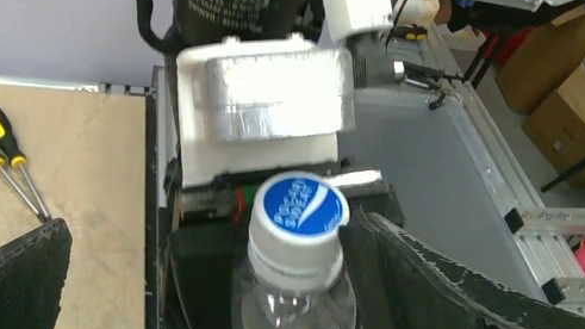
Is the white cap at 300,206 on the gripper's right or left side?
right
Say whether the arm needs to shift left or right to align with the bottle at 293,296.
right
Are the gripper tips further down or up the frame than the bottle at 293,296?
up
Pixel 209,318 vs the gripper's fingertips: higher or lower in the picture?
lower
